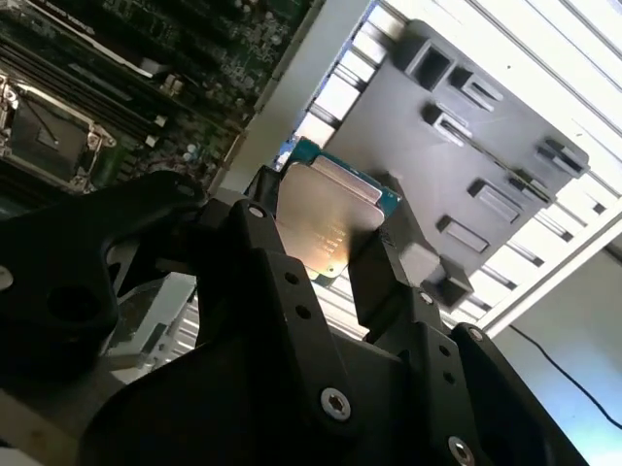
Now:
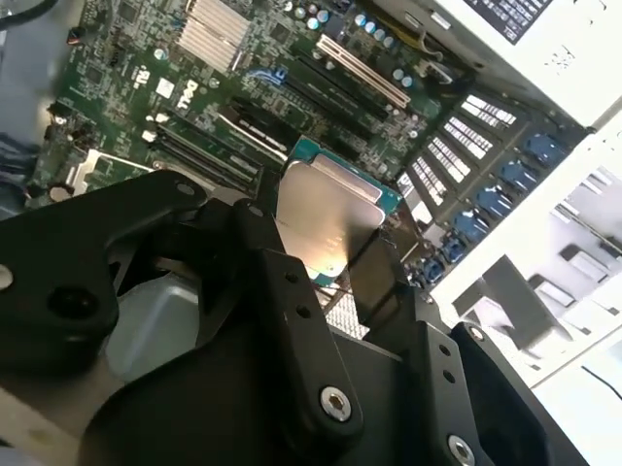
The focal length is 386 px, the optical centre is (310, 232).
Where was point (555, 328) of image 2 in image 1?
[416, 244]
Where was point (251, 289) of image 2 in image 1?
on the gripper
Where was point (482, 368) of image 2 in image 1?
on the gripper
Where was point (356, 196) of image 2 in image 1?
moved
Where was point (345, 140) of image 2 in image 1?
[202, 48]
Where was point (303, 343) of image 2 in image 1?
on the gripper
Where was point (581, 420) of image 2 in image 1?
hidden
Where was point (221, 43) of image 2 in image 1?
out of view
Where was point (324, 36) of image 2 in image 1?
out of view
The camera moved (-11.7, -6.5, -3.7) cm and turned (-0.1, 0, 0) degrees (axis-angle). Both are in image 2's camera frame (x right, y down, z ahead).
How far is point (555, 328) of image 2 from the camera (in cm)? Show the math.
In image 1: (416, 244)
Lens distortion: small
Without the rotation = (416, 244) rotated by (0.1, 0, 0) degrees = (416, 243)
Parallax in x = 416 - 555 = -139 px
Pixels from centre = 416 - 310 = 106 px
Depth = (focal length × move right - pixels from centre × move ahead) / parallax = (386 × (-11.7) - 106 × (-3.7)) / (-139) = (-4516.2 - (-392.2)) / (-139) = -4124 / (-139) = 29.7 cm
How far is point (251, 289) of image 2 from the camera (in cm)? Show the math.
In image 1: it moves with the camera, so can't triangulate
Depth by eye ≈ 8.5 cm
